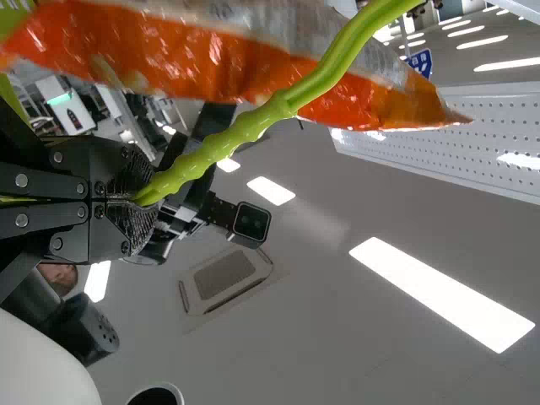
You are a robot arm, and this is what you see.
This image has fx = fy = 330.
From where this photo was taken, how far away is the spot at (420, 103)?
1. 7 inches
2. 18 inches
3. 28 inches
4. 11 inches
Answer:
1. 7 inches
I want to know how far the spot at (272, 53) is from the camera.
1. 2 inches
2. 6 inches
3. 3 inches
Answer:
2. 6 inches
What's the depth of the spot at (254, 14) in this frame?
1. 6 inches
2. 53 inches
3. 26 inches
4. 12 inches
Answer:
1. 6 inches
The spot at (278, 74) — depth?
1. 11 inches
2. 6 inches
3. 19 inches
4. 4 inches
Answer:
2. 6 inches
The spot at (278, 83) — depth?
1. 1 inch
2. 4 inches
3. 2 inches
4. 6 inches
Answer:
4. 6 inches
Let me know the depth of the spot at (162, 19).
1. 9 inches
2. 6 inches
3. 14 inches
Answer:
2. 6 inches
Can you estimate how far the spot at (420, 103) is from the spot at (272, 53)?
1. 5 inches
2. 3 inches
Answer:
2. 3 inches
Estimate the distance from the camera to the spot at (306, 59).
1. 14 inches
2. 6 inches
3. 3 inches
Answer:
2. 6 inches
